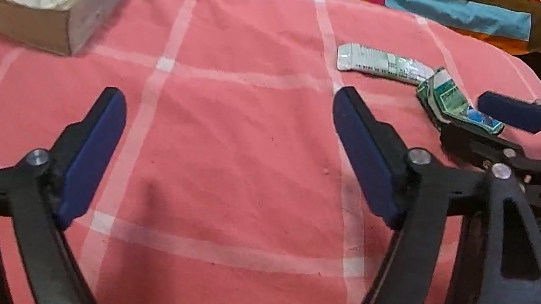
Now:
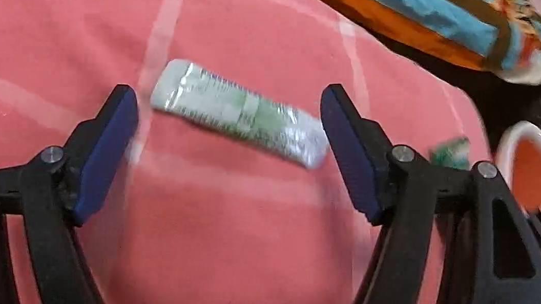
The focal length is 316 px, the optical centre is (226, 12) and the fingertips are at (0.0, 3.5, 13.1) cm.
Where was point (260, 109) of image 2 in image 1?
[397, 60]
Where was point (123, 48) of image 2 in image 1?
[309, 44]
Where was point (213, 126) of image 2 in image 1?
[377, 72]
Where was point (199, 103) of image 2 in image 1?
[365, 60]
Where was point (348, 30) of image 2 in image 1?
[423, 22]
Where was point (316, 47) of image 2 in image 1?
[410, 32]
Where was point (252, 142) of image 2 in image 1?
[399, 77]
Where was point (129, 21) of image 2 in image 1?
[305, 30]
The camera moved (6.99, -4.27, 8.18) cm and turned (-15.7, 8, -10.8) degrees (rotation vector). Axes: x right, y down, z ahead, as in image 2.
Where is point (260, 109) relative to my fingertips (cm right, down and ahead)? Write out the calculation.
Same point in image 1: (397, 60)
Lens distortion: too large to triangulate
Estimated depth ≈ 12.2 cm
Right of the camera ≈ 1.4 cm
Down from the camera ≈ 3.9 cm
From the fingertips = (right, down, depth) - fingertips = (1.4, 3.9, 12.2) - (0.0, 3.5, 13.1) = (1.4, 0.4, -0.9) cm
Between the fingers? yes
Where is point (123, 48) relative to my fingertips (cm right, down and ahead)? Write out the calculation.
Same point in image 1: (309, 44)
Lens distortion: small
Corrected for the turn = (309, 44) rotated by (15.7, -8, 10.8) degrees = (264, -32)
Parallax in x = 264 - 123 = 141 px
Pixels from centre = 264 - 226 = 38 px
Depth = (focal length × move right - pixels from centre × move ahead) / parallax = (316 × 6.99 - 38 × 8.18) / 141 = (2208.84 - 310.84) / 141 = 1898 / 141 = 13.5 cm
Right of the camera ≈ -4.6 cm
Down from the camera ≈ 1.6 cm
From the fingertips = (right, down, depth) - fingertips = (-4.6, 1.6, 13.5) - (0.0, 3.5, 13.1) = (-4.6, -1.9, 0.4) cm
Between the fingers? maybe
